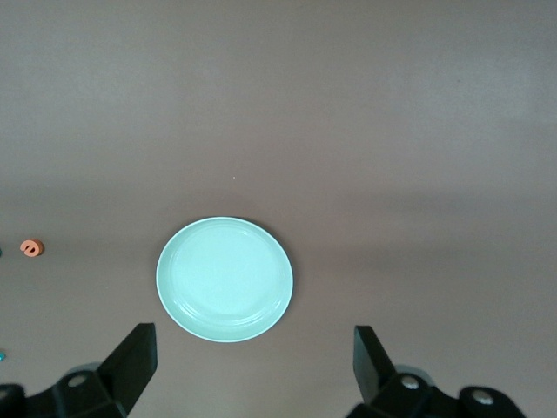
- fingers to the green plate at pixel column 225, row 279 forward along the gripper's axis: 33.8 cm
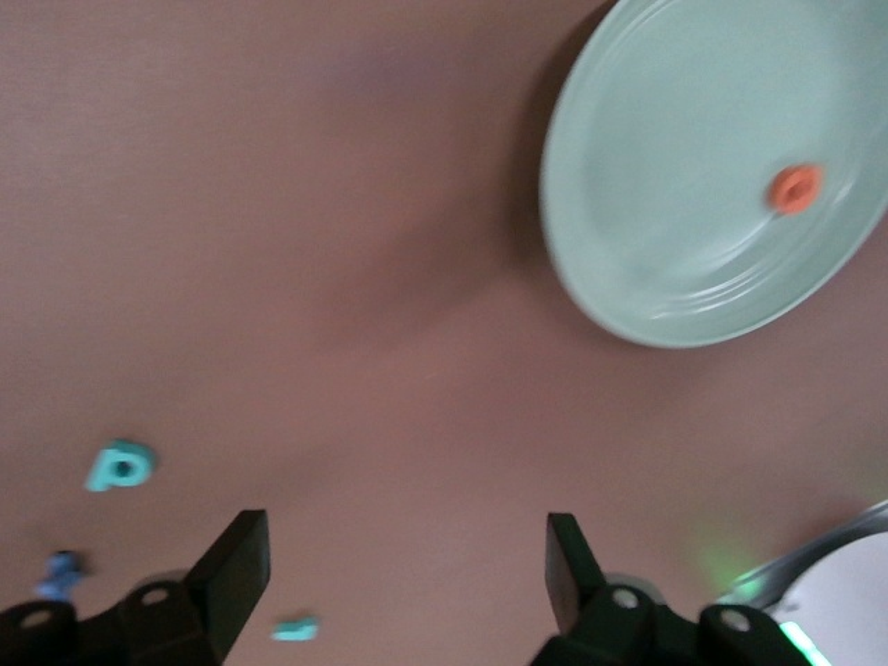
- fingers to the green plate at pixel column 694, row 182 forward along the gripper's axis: 13.0 cm
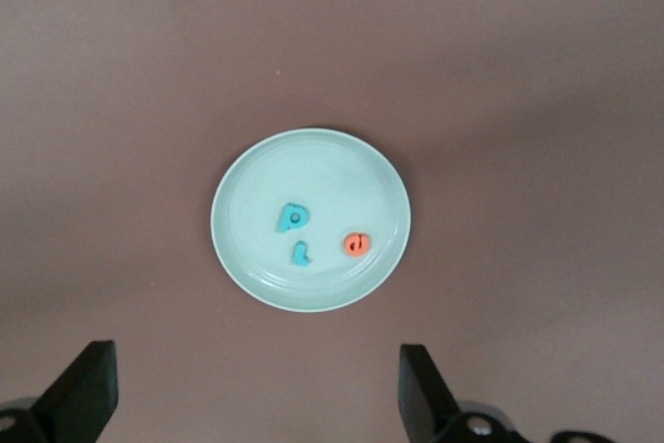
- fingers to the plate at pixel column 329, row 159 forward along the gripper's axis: 32.0 cm
